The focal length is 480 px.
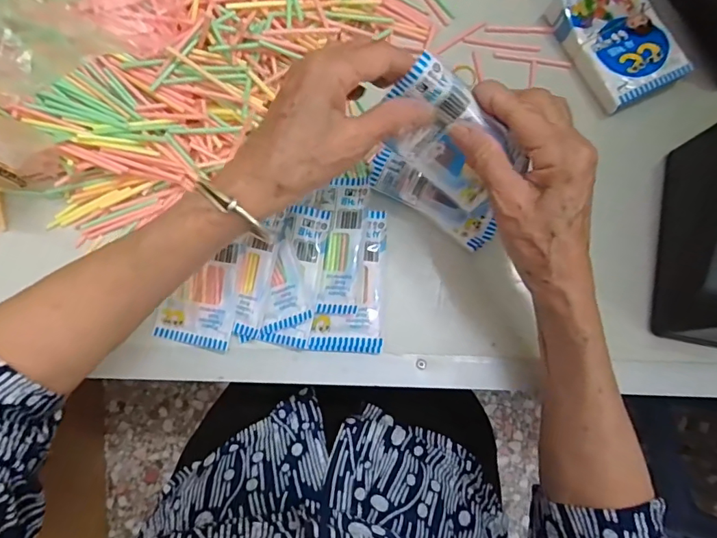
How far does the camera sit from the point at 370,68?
0.886 feet

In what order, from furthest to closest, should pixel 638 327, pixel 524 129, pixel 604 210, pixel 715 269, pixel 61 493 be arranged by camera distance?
pixel 61 493 → pixel 604 210 → pixel 638 327 → pixel 715 269 → pixel 524 129

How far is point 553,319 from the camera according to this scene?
0.956 feet

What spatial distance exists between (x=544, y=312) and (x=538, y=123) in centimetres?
11.2

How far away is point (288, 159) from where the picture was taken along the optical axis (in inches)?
9.83

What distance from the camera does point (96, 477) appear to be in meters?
0.941

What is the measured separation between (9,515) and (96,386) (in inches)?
33.01

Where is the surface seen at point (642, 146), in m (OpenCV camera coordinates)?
(0.233, -0.101, 0.401)

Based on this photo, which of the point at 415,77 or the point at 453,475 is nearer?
the point at 415,77

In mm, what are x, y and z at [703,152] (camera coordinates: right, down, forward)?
(245, -82, 346)

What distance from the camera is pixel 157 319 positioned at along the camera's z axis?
14.56 inches

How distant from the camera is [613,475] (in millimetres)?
295

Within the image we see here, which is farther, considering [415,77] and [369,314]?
[369,314]

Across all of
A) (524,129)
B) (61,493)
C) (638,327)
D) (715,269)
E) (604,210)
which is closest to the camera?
(524,129)

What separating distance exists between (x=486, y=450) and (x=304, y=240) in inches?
10.90

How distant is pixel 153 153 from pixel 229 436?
0.821 ft

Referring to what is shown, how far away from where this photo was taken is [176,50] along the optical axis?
0.370 meters

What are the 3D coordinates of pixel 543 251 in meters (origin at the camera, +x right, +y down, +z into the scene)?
(0.105, -0.010, 0.274)

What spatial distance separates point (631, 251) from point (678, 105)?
130mm

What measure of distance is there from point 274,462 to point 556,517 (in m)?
0.211

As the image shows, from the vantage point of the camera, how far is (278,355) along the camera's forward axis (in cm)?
36.4

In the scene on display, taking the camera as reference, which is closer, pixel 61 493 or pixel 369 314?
pixel 369 314

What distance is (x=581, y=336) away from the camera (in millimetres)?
288
